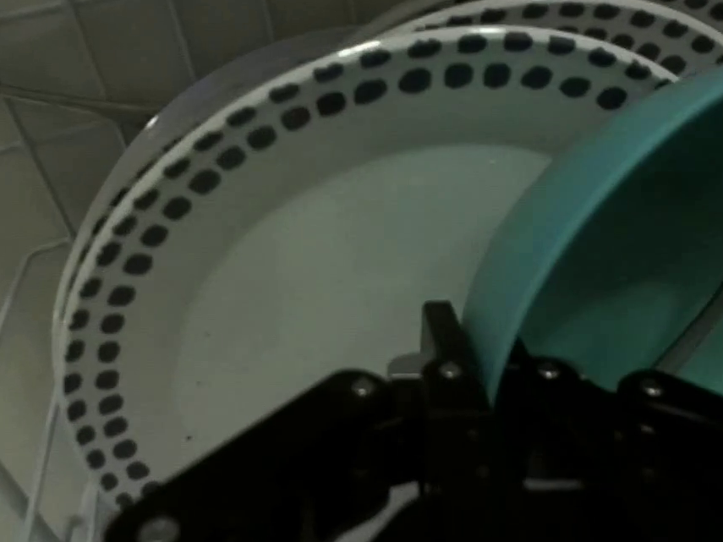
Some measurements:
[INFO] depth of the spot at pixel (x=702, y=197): 18.9 cm
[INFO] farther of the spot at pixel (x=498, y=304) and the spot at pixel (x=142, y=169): the spot at pixel (x=142, y=169)
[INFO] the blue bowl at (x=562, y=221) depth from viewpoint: 13.0 cm
